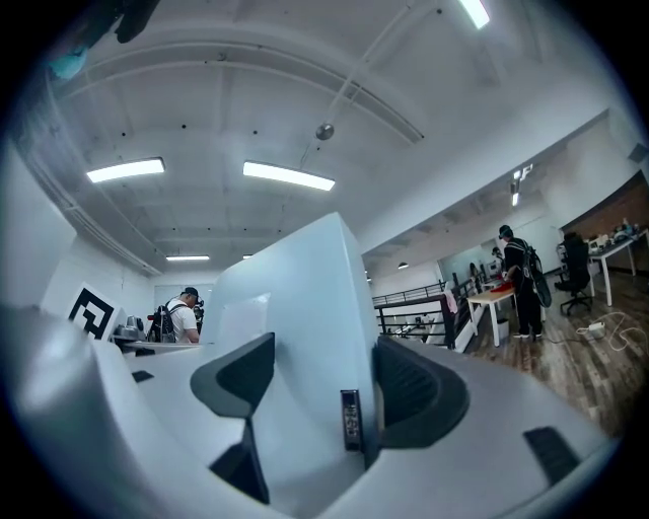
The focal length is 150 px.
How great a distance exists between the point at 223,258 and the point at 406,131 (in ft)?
19.259

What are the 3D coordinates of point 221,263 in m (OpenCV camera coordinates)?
(-3.532, 0.093, 4.539)

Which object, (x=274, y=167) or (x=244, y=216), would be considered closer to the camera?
(x=274, y=167)

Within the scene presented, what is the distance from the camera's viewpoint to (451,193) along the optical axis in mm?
1698

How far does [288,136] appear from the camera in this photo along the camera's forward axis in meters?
1.958

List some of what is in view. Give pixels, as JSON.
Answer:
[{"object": "folder", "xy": [293, 304]}]

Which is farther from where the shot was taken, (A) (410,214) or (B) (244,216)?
(B) (244,216)

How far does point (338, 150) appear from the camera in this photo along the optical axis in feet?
7.725

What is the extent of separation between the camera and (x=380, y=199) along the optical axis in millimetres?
2839

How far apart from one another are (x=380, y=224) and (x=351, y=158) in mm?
1393

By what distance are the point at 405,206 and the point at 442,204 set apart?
65.5 cm

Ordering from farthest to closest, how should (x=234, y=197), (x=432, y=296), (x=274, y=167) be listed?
1. (x=234, y=197)
2. (x=432, y=296)
3. (x=274, y=167)

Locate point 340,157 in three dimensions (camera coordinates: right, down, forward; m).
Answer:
(0.248, -1.898, 2.503)

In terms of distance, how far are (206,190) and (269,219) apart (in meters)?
1.760

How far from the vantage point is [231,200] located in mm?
3002

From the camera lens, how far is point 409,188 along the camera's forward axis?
7.525 ft

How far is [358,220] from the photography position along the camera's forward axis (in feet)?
11.231

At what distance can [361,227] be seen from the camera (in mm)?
3357
